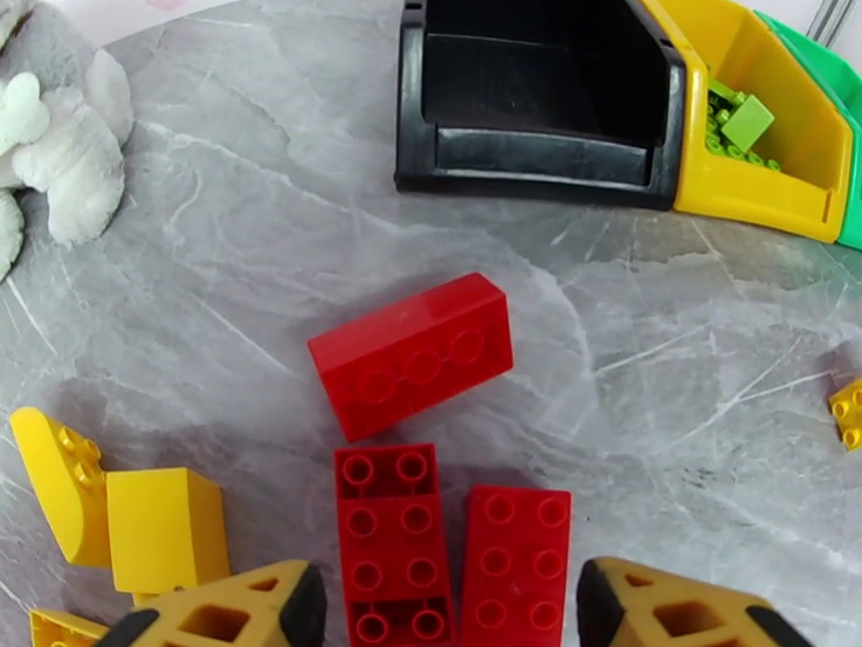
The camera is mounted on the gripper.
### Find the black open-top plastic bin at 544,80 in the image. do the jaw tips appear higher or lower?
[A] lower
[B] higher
[A] lower

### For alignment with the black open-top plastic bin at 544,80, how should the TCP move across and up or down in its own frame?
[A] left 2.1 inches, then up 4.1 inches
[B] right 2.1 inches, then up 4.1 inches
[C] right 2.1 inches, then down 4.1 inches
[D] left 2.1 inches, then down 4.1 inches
[B] right 2.1 inches, then up 4.1 inches

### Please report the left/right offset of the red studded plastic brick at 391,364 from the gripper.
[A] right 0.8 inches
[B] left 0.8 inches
[B] left 0.8 inches

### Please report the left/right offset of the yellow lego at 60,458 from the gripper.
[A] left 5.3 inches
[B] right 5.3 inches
[A] left 5.3 inches

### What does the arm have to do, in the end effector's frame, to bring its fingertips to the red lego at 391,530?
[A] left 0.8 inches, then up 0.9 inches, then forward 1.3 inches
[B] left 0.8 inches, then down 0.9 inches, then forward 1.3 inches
[B] left 0.8 inches, then down 0.9 inches, then forward 1.3 inches

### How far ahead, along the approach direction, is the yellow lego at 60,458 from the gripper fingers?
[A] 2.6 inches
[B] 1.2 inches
[B] 1.2 inches

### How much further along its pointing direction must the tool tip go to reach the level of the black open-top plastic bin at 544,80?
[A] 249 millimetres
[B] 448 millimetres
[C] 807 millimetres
[A] 249 millimetres

